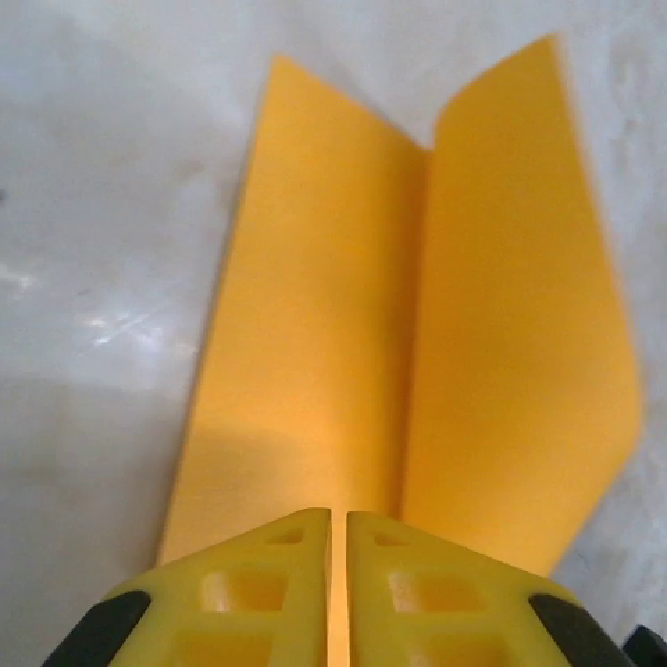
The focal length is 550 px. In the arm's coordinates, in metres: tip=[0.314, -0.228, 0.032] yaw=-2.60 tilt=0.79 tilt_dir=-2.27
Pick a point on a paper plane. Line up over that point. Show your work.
Paper plane: at (456, 348)
Going straight down, the gripper lands at: (273, 497)
Gap right in the image ≈ 0.031 m
Gap up in the image ≈ 0.028 m
Image right, in the arm's axes = (cos(yaw), sin(yaw)) = (cos(-2.60), sin(-2.60)) = (-0.857, -0.516)
Image up, in the arm's axes = (-sin(yaw), cos(yaw)) = (0.516, -0.857)
Move = gap right × image right + gap up × image up = 0.031 × (-0.857, -0.516) + 0.028 × (0.516, -0.857) = (-0.012, -0.040) m
New position = tip + move = (0.314, -0.228) + (-0.012, -0.040) = (0.302, -0.268) m
Length of the move = √((-0.012)² + (-0.040)²) = 0.042 m
Already lined up (within 0.02 m)? 0.042 ≥ 0.02, so no
